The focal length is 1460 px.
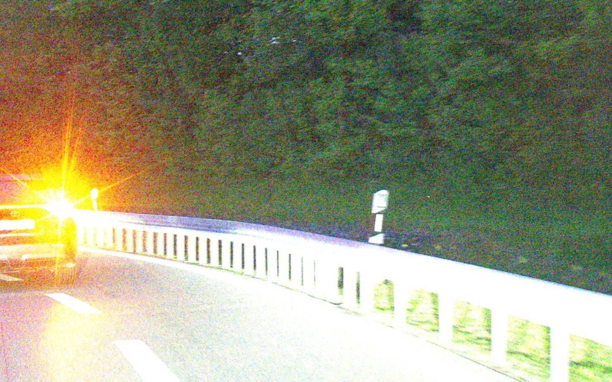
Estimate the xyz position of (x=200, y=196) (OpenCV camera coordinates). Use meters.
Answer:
(-2.27, 0.11, 31.26)

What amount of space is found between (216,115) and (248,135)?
8.80 feet

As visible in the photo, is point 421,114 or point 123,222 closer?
point 421,114

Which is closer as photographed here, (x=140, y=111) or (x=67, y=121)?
(x=140, y=111)

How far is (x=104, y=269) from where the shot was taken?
78.4 ft

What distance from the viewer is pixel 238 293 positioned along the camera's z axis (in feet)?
60.9

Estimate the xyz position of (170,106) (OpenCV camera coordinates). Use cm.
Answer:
(-336, -209, 3610)

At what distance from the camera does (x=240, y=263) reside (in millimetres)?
22461

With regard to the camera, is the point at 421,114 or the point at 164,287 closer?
the point at 164,287

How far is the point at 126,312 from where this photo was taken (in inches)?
652

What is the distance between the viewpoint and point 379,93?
27.8 meters

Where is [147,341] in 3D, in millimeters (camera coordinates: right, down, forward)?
(-1492, 1408, 13681)

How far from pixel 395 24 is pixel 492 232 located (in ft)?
30.2

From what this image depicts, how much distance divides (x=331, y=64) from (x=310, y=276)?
474 inches

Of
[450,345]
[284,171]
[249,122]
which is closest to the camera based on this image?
[450,345]

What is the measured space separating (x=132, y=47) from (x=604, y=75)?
2215 centimetres

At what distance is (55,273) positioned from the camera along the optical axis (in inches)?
765

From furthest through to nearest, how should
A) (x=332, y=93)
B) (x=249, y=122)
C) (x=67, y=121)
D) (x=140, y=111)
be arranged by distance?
(x=67, y=121)
(x=140, y=111)
(x=249, y=122)
(x=332, y=93)

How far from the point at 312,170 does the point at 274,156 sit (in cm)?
201

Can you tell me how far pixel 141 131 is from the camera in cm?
3792

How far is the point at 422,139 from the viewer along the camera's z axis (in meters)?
25.3

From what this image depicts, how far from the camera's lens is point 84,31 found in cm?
3962

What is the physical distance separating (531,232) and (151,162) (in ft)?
66.0
